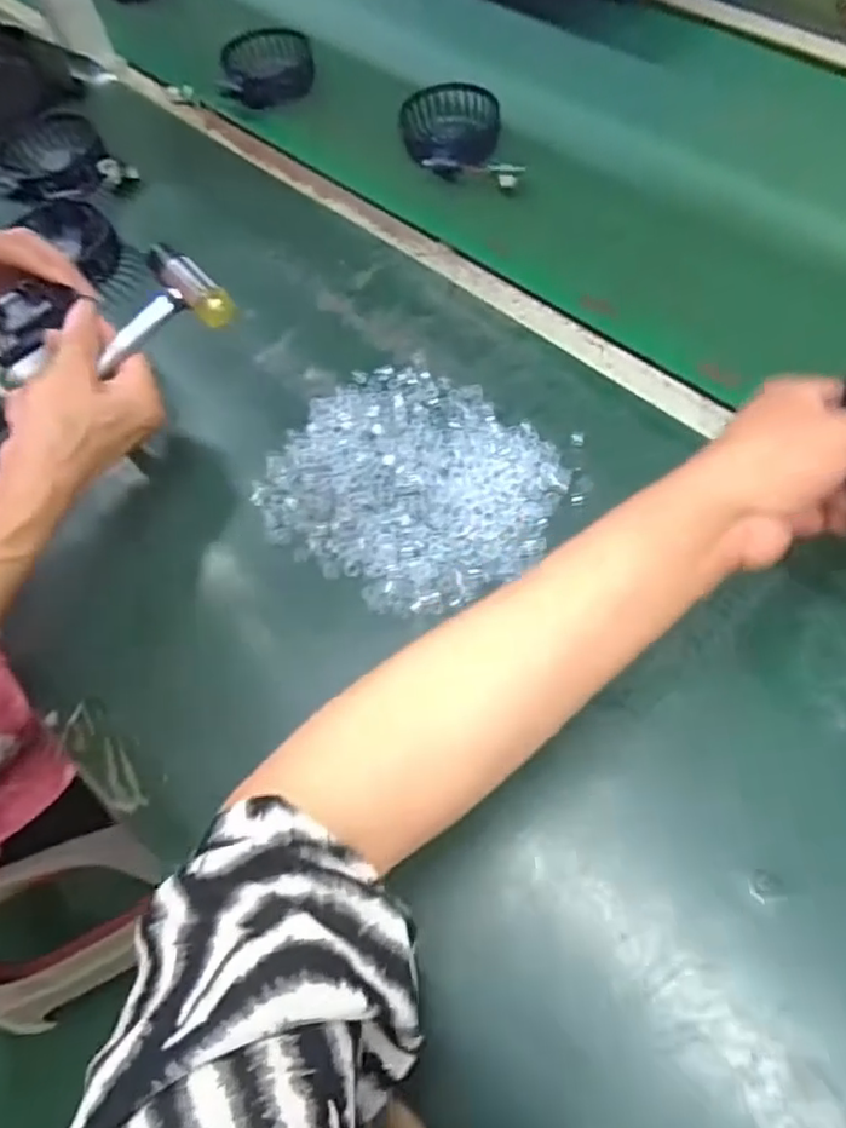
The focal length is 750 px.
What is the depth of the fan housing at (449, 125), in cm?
65.7
